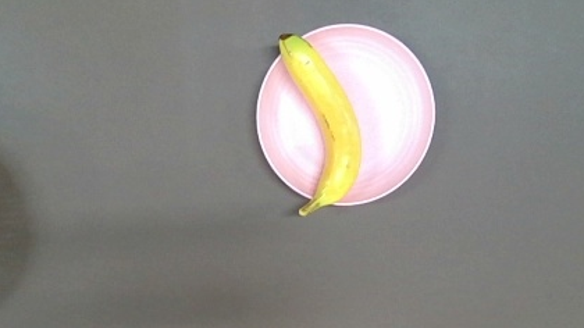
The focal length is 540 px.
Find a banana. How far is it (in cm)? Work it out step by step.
Location: (310, 71)
Edge pixels: (314, 47), (333, 203)
Size in the image = sqrt((333 - 314)^2 + (203 - 47)^2) = 157 px
Physical size ≈ 16.6 cm
Depth = focal length * physical size / size in the image = 540 * 16.6 / 157 = 57.1 cm
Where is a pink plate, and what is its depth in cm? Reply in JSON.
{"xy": [384, 81], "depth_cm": 60.1}
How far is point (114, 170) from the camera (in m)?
0.64
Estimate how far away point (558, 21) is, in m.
0.59
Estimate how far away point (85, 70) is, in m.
0.62
